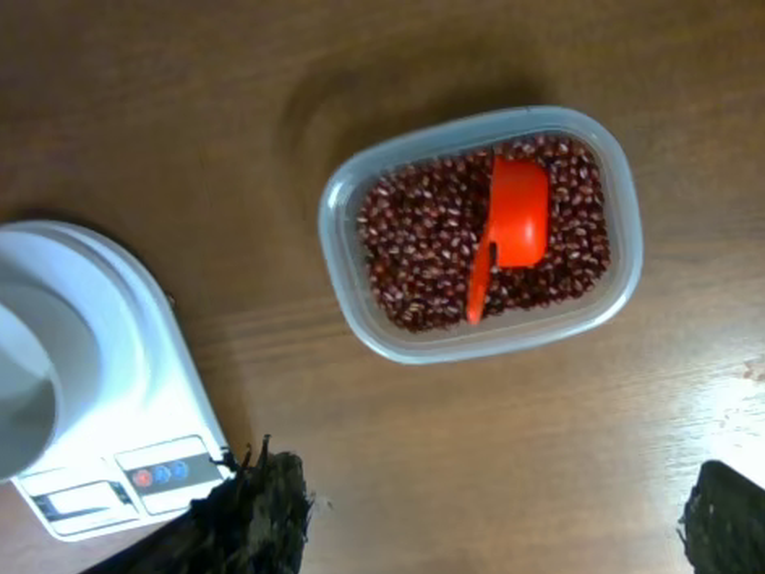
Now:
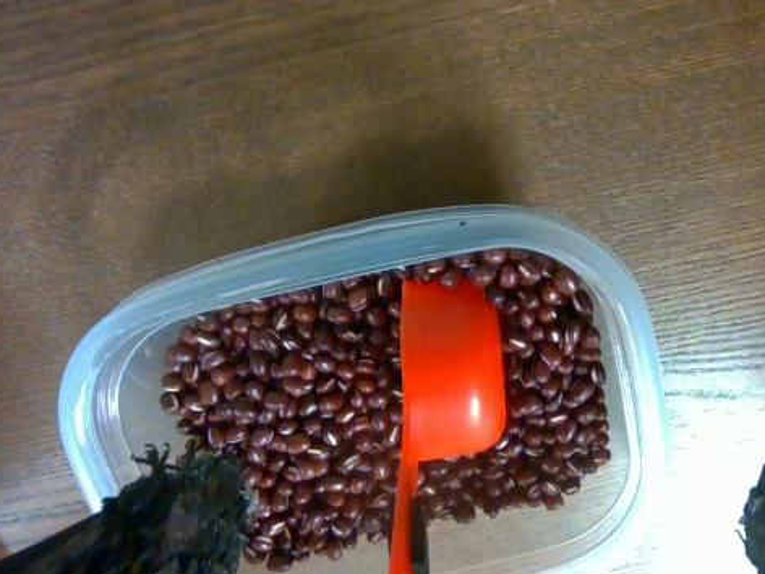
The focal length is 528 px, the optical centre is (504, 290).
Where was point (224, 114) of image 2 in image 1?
[384, 75]
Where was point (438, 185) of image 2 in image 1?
hidden
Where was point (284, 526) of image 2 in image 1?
[418, 307]
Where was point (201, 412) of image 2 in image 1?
[377, 235]
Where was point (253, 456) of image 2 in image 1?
[403, 261]
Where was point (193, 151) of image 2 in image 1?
[365, 98]
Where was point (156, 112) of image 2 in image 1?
[346, 75]
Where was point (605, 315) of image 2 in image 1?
[606, 175]
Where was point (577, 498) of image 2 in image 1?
[590, 291]
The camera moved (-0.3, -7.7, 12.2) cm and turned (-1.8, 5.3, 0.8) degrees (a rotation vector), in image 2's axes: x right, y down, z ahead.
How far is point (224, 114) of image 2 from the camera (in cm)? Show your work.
Same point in image 1: (384, 75)
Lens distortion: small
Corrected for the turn = (384, 75) rotated by (1.8, -5.3, -0.8) degrees = (326, 52)
Parallax in x = 326 − 224 = 102 px
Pixels from centre = 326 − 504 = -178 px
Depth = (focal length × move right − pixels from centre × move ahead) / parallax = (528 × (-0.3) − (-178) × 12.2) / 102 = (-158.4 − (-2171.6)) / 102 = 2013.2 / 102 = 19.7 cm
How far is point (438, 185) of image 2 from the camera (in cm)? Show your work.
Same point in image 1: hidden, so can't triangulate
Depth ≈ 20.0 cm
